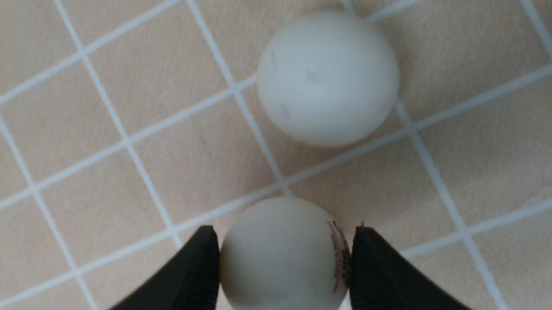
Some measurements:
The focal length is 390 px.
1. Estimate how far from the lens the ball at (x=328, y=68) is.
9.4 cm
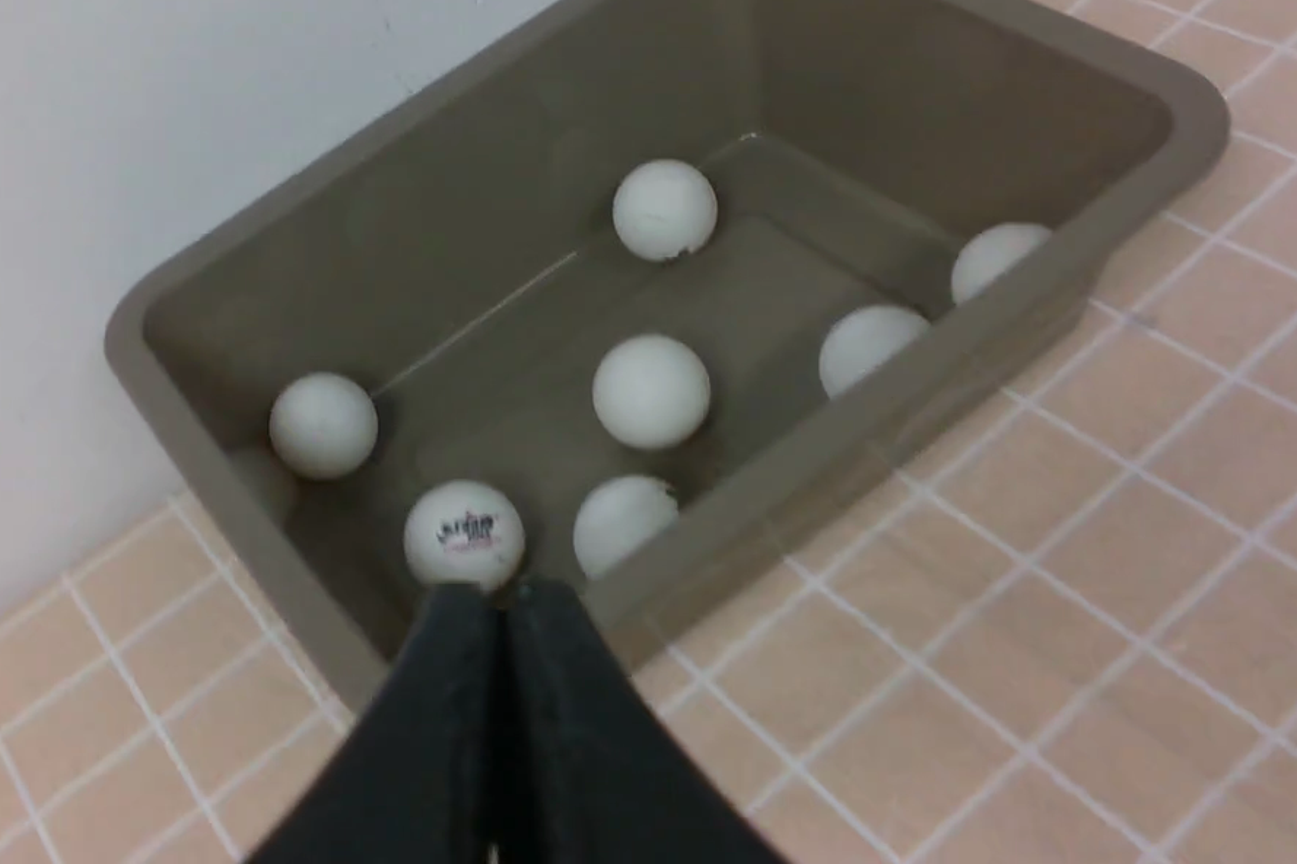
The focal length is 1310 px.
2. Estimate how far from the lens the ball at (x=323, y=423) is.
46.8 cm
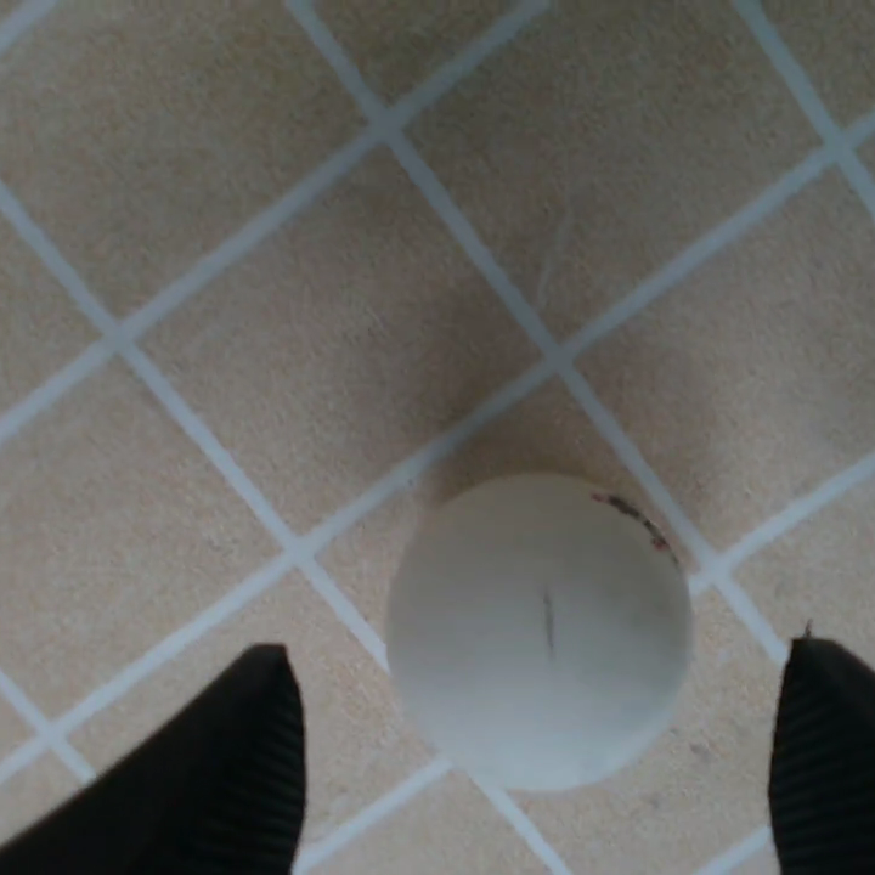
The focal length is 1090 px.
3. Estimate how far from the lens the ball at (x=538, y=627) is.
12.6 cm
